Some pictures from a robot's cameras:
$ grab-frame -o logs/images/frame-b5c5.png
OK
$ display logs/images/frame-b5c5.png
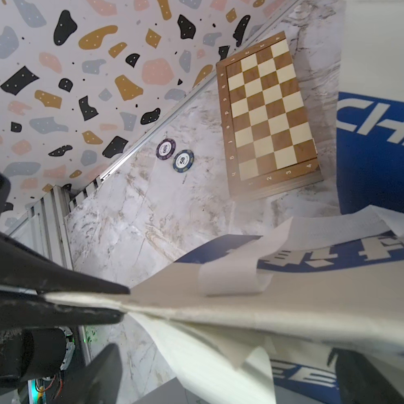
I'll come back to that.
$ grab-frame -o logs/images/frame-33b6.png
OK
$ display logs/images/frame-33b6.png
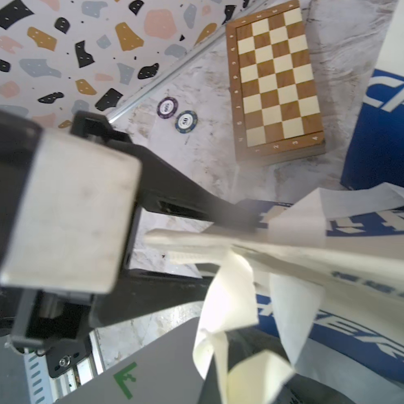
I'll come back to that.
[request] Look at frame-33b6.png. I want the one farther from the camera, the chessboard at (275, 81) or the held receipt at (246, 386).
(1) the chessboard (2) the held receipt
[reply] 1
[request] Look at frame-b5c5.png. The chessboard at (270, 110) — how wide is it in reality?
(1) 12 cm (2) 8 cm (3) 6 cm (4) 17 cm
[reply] 1
